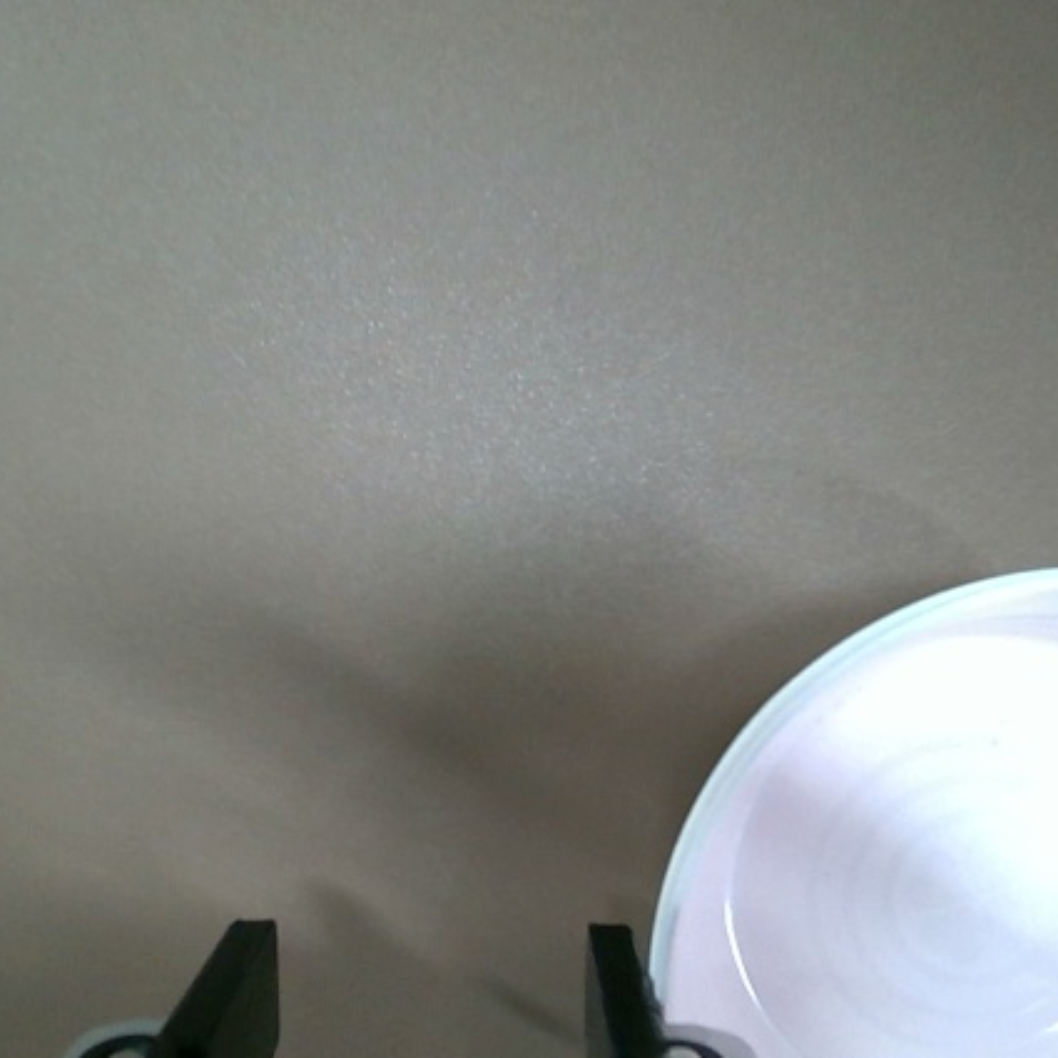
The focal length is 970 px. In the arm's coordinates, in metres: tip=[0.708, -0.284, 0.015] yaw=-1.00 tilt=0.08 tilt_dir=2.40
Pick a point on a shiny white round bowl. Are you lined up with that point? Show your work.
Shiny white round bowl: at (977, 865)
Going straight down, the gripper lands at: (446, 915)
Gap right in the image ≈ 0.097 m
Gap up in the image ≈ 0.012 m
Image right, in the arm's axes = (cos(yaw), sin(yaw)) = (cos(-1.00), sin(-1.00)) = (0.540, -0.841)
Image up, in the arm's axes = (-sin(yaw), cos(yaw)) = (0.841, 0.540)
Move = gap right × image right + gap up × image up = 0.097 × (0.540, -0.841) + 0.012 × (0.841, 0.540) = (0.062, -0.075) m
New position = tip + move = (0.708, -0.284) + (0.062, -0.075) = (0.770, -0.359) m
Length of the move = √(0.062² + (-0.075)²) = 0.097 m
Lined up (within 0.02 m)? 0.097 ≥ 0.02, so no
